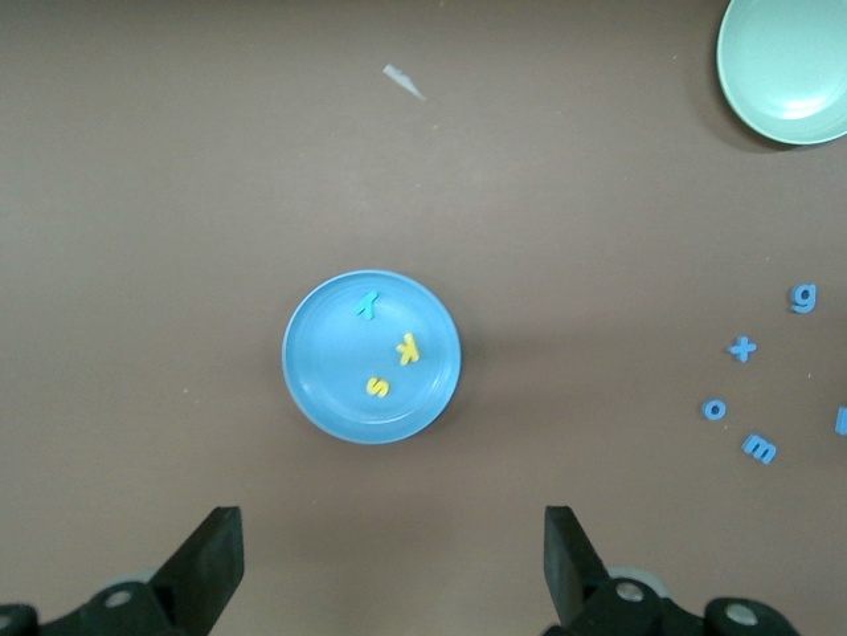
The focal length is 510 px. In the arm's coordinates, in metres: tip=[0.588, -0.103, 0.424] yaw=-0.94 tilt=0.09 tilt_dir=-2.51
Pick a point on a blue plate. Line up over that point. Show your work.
Blue plate: pixel (324, 358)
Going straight down, the gripper lands at: (418, 312)
Error right in the picture ≈ -0.108 m
Error up in the picture ≈ -0.051 m
Picture right, in the arm's axes = (cos(yaw), sin(yaw)) = (cos(-0.94), sin(-0.94)) = (0.590, -0.808)
Picture up, in the arm's axes = (-sin(yaw), cos(yaw)) = (0.808, 0.590)
Move = error right * picture right + error up * picture up = -0.108 * (0.590, -0.808) + (-0.051) * (0.808, 0.590) = (-0.105, 0.057) m
Goal = tip + move = (0.588, -0.103) + (-0.105, 0.057) = (0.483, -0.046) m
Distance to move = sqrt((-0.105)^2 + 0.057^2) = 0.119 m
Lined up to begin with (within 0.02 m)? 0.119 >= 0.02, so no
